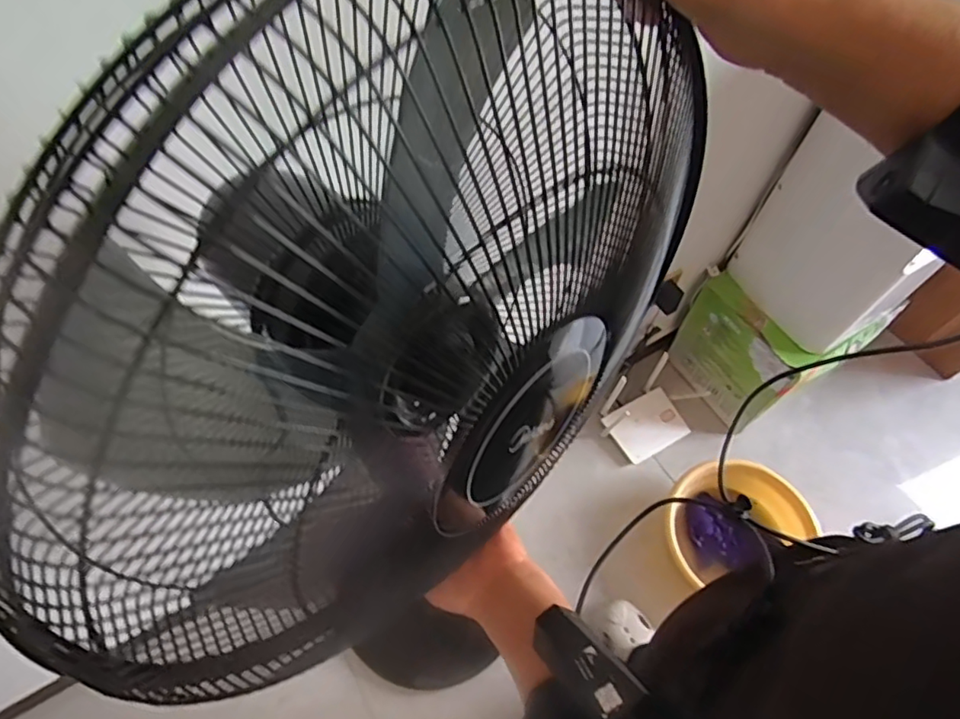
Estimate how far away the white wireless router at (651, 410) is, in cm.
139.6
